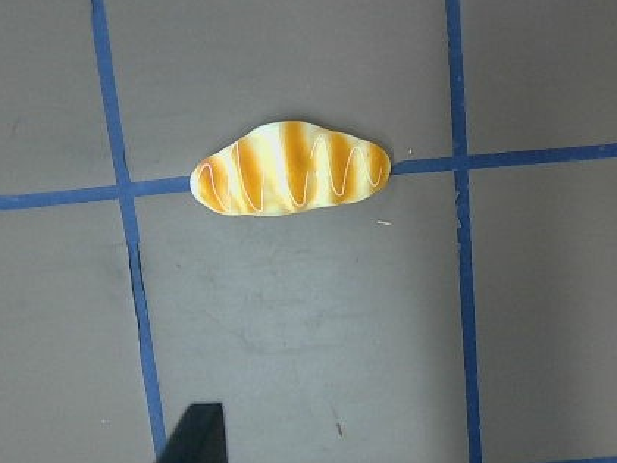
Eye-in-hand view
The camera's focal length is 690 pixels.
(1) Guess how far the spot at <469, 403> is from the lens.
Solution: 499 millimetres
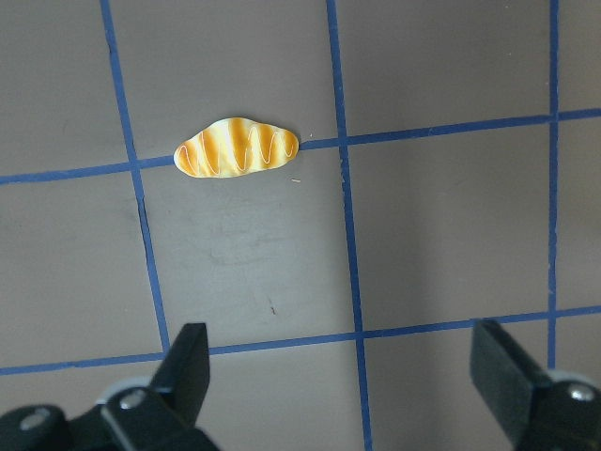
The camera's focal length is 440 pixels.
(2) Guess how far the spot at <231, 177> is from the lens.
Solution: 494 millimetres
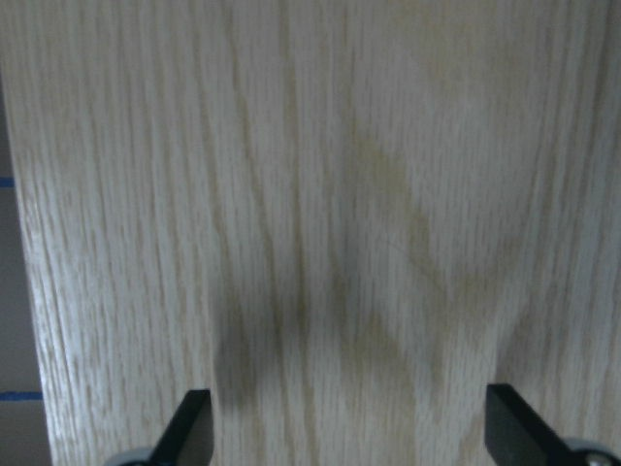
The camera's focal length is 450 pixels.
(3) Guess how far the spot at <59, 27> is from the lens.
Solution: 146 millimetres
